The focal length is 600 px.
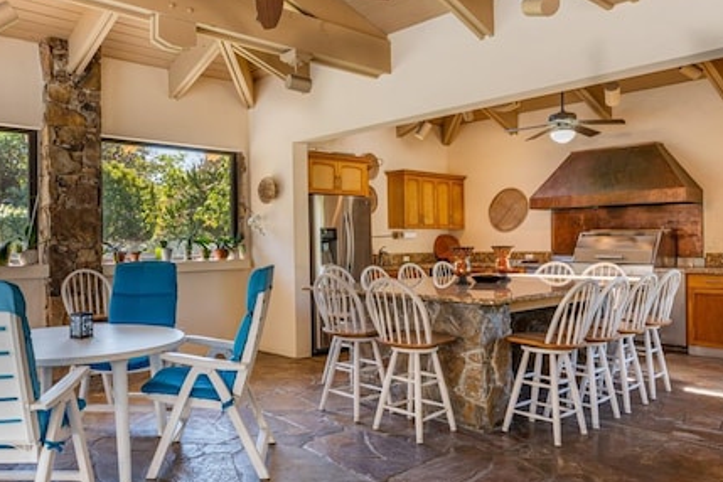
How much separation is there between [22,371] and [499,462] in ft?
8.04

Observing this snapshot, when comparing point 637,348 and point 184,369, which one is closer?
point 184,369

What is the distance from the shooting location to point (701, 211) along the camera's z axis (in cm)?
699

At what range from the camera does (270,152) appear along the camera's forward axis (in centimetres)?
642

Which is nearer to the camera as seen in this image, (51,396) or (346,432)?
(51,396)

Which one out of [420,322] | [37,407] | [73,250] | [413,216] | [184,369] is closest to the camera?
[37,407]

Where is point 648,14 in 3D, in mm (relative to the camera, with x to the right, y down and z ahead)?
(1719, -1371, 3862)

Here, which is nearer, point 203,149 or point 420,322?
point 420,322

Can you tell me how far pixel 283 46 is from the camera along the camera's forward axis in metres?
4.67

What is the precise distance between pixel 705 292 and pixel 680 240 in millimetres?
910

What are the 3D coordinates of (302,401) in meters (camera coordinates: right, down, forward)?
(-0.45, 1.22, 4.46)

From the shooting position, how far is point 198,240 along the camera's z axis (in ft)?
20.4

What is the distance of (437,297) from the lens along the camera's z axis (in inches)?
154

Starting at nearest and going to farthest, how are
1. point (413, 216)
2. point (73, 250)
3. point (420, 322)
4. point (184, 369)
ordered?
point (184, 369)
point (420, 322)
point (73, 250)
point (413, 216)

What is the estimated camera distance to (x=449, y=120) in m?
8.67

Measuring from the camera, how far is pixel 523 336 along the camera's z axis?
3.96 metres

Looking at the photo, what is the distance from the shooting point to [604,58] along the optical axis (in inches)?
158

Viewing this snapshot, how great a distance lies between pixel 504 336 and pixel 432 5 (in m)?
2.64

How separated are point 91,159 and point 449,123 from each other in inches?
203

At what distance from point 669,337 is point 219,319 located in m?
4.76

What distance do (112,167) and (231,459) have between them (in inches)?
139

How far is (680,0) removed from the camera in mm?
3754

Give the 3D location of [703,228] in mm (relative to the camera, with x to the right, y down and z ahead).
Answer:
(3712, -129, 6966)
